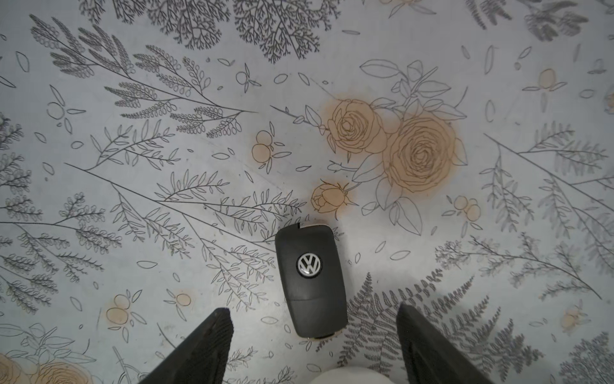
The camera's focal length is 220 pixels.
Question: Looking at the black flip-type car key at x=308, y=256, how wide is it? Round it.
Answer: approximately 3cm

